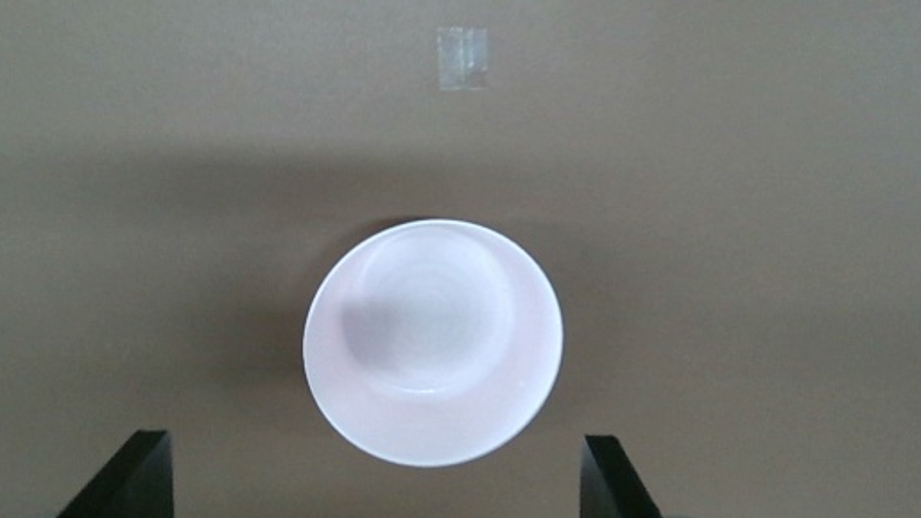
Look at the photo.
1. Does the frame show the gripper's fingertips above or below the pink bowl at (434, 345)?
below
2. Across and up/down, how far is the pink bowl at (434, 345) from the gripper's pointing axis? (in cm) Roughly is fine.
right 2 and down 4
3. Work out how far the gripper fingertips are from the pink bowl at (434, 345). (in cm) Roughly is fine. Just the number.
20
